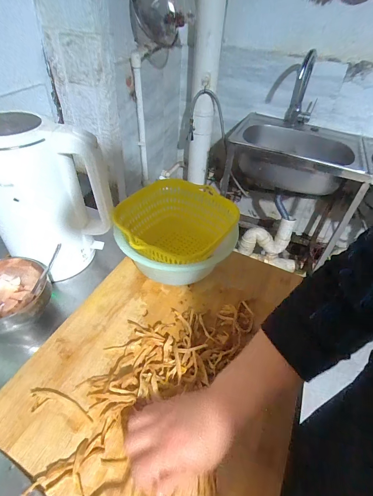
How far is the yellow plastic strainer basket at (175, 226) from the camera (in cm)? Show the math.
Opposite edges: (112, 218), (239, 218)
Real size ≈ 23.9 cm
Apparent size = 239 − 112 = 127 px
Focal length ≈ 270 px
Distance from the camera = focal length × real size / apparent size = 270 × 23.9 / 127 = 50.8 cm
